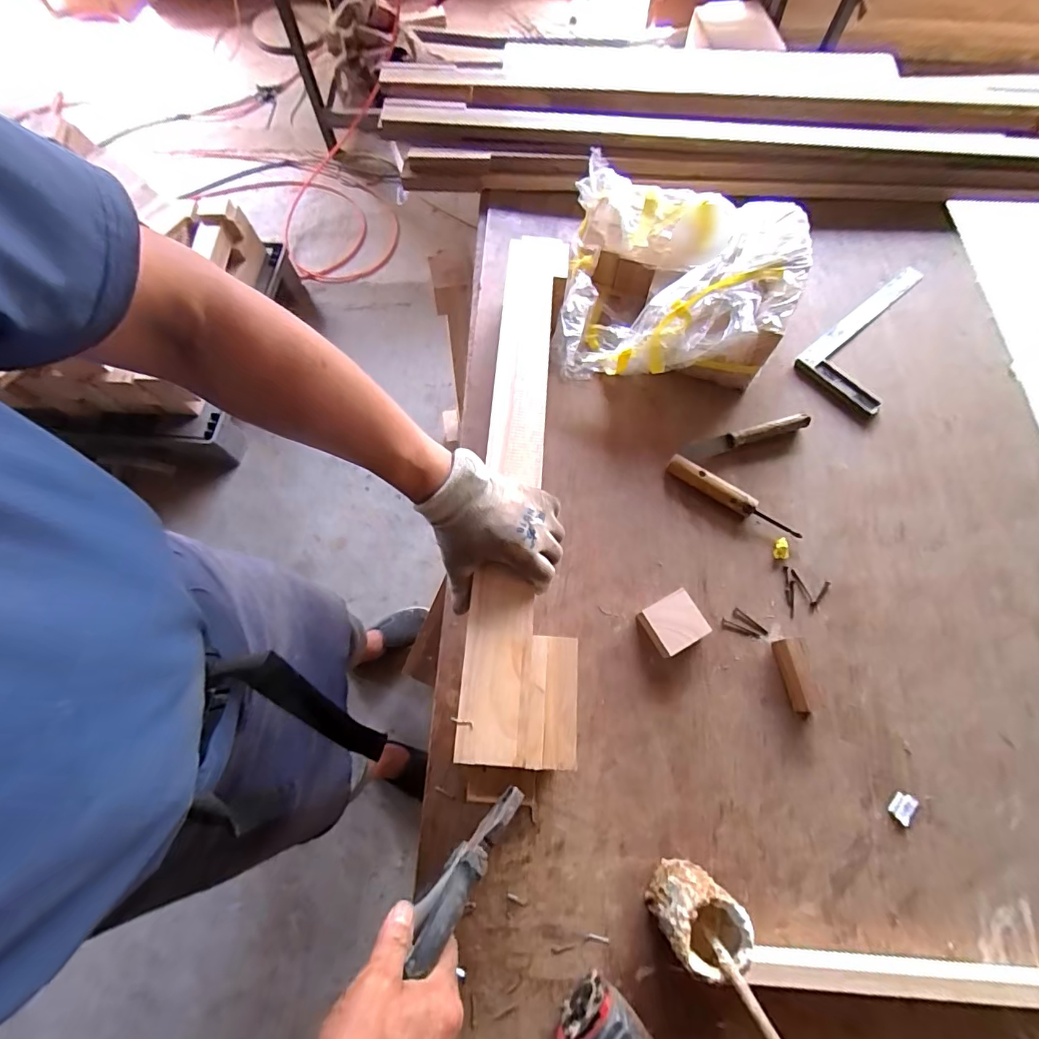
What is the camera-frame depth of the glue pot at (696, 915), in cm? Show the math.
Edge pixels: (651, 874), (746, 969)
Real span parallel to the image plane ~ 12.4 cm
Span in the image = sqrt((746 - 651)**2 + (969 - 874)**2) = 134 px
Focal length ~ 470 px
Distance = focal length * real span / span in the image = 470 * 12.4 / 134 = 43.5 cm
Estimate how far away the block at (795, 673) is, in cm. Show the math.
Edge pixels: (782, 636), (809, 716)
Real span parallel to the image plane ~ 9.6 cm
Span in the image = sqrt((809 - 782)**2 + (716 - 636)**2) = 84 px
Distance = focal length * real span / span in the image = 470 * 9.6 / 84 = 53.7 cm
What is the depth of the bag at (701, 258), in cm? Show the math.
Edge pixels: (568, 263), (813, 263)
Real span parallel to the image plane ~ 35.7 cm
Span in the image = 813 - 568 = 245 px
Distance = focal length * real span / span in the image = 470 * 35.7 / 245 = 68.5 cm
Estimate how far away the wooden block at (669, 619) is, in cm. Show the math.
Edge pixels: (657, 600), (689, 648)
Real span parallel to the image plane ~ 6.9 cm
Span in the image = sqrt((689 - 657)**2 + (648 - 600)**2) = 58 px
Distance = focal length * real span / span in the image = 470 * 6.9 / 58 = 55.9 cm
